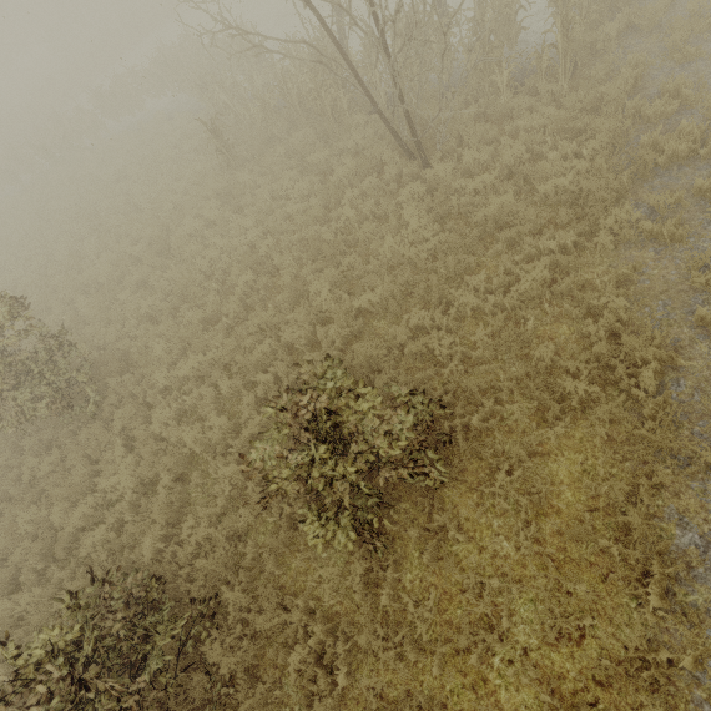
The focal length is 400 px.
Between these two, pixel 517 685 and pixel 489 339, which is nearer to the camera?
pixel 517 685

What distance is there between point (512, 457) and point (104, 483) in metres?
7.60

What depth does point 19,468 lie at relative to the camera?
374 inches

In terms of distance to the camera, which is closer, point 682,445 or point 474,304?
point 682,445

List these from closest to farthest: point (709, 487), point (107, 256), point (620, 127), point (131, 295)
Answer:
point (709, 487) < point (620, 127) < point (131, 295) < point (107, 256)

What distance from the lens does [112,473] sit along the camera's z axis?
847 cm

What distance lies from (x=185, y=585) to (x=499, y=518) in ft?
16.3

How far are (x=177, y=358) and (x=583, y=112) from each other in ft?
33.9

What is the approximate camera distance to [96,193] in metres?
16.3

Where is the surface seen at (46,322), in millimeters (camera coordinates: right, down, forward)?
(-9617, -1069, 12685)

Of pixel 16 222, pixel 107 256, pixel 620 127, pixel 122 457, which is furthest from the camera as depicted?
pixel 16 222

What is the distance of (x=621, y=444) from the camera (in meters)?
5.16

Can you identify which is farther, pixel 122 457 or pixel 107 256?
pixel 107 256

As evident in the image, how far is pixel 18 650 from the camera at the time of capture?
15.1ft

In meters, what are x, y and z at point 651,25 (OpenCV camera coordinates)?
(6.42, -7.16, 8.18)

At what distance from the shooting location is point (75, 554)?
815 centimetres

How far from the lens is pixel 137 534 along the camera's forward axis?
731 cm

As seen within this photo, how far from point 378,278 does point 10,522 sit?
9.36 meters

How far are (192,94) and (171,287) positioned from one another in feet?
40.3

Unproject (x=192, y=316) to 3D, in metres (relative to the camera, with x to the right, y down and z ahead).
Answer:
(-3.94, -0.98, 9.77)

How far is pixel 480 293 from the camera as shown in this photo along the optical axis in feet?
22.6

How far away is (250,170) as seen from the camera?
12.7 m

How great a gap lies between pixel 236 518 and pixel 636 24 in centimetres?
1304
